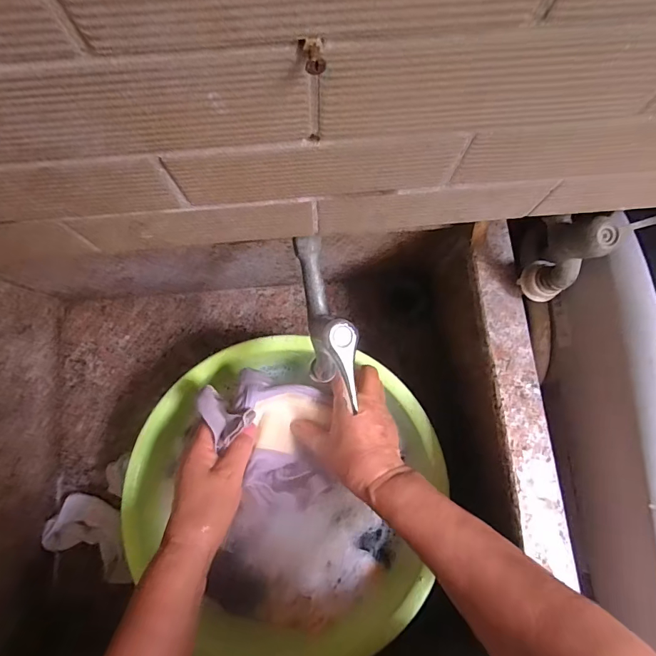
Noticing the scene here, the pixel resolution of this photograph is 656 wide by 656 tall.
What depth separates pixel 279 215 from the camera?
0.815 ft

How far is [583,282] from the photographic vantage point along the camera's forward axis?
364 millimetres

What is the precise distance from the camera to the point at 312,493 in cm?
41.4

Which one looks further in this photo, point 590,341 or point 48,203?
point 590,341

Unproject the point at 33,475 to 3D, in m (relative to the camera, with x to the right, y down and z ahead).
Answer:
(-0.378, 0.190, 0.510)

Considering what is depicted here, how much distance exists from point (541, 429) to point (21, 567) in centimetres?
60.3

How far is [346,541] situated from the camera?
0.464 metres

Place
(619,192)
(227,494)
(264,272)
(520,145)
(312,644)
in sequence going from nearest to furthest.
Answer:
(520,145) → (619,192) → (227,494) → (312,644) → (264,272)

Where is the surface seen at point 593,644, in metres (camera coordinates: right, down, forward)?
(0.159, 0.190, 0.239)

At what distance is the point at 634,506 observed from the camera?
318 millimetres

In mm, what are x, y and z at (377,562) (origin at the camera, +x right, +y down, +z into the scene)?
(57, 271, 460)

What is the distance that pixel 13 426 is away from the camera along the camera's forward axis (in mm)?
487

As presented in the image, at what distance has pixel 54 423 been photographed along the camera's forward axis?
557mm

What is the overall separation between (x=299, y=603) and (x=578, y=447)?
34.1 centimetres

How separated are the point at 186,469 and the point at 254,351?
0.510 ft

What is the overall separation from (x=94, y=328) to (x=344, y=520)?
45.9 cm

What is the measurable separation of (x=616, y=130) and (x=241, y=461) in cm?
36.4

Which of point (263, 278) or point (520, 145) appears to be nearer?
point (520, 145)

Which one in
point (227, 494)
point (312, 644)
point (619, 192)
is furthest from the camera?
point (312, 644)

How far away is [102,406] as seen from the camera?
57.8 centimetres

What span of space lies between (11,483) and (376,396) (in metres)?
0.449

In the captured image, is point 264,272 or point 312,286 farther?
point 264,272

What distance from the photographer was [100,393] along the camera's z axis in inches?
22.86
